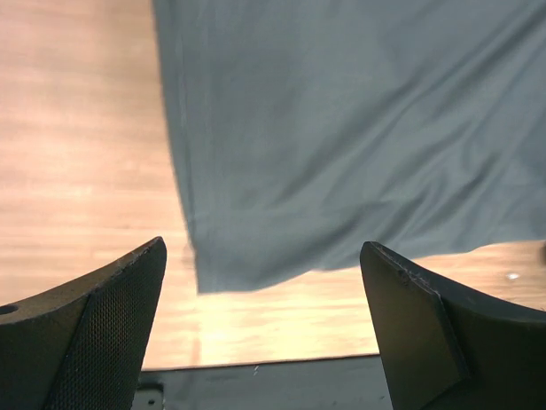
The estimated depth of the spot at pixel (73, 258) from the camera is 25.1 cm.
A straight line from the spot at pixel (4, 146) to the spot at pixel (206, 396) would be 26.8 cm long.
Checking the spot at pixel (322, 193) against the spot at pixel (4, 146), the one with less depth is the spot at pixel (4, 146).
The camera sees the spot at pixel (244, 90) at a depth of 22.8 cm.
